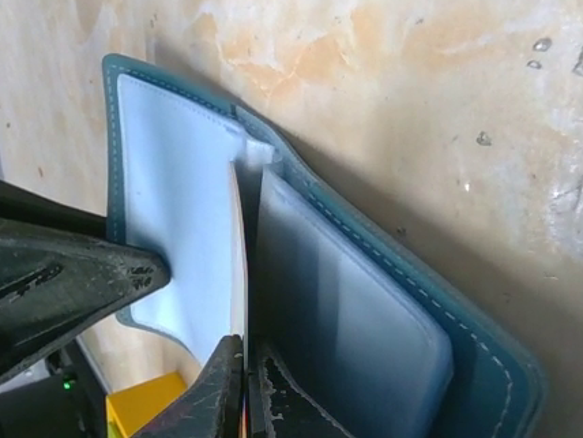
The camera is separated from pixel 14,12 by 35.0cm.
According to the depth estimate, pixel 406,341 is 10.4cm from the camera.
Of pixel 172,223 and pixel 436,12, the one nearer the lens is pixel 436,12.
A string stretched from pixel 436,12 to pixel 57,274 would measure 14.3cm.
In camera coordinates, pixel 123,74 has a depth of 17.8cm.
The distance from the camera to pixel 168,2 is 17.5cm.
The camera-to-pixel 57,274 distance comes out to 18.7cm.
